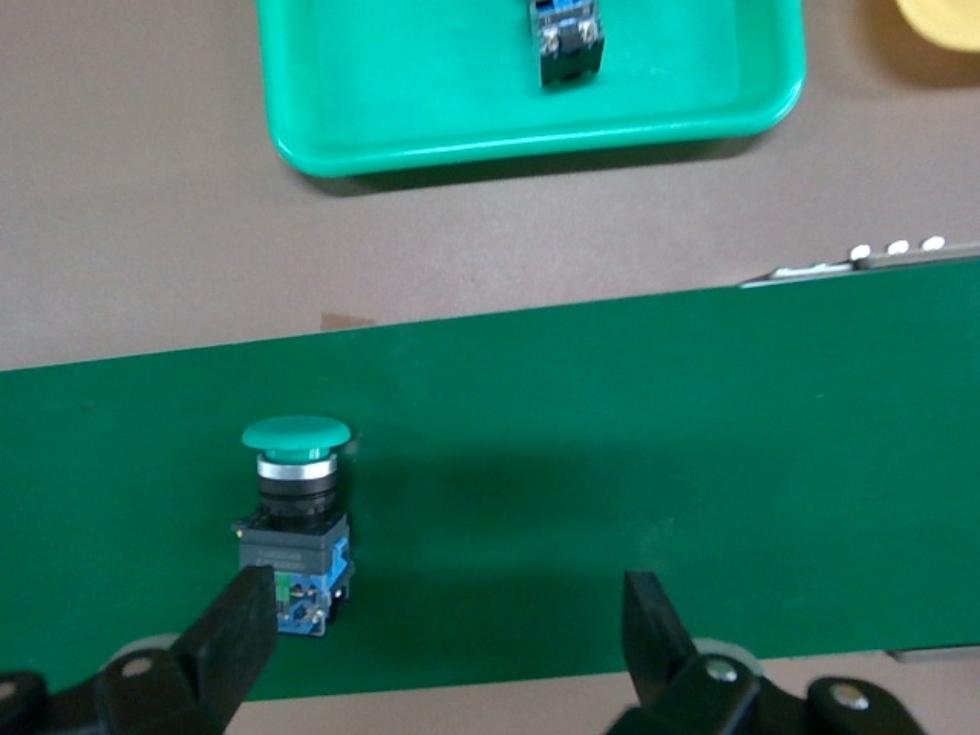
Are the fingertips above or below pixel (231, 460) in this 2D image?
below
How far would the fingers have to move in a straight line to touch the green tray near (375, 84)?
roughly 25.5 centimetres
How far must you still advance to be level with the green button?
roughly 5.9 centimetres
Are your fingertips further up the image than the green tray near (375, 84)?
no
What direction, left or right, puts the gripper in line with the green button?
left
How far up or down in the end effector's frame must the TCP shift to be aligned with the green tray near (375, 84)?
up by 18.9 centimetres
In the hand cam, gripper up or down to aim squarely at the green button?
up
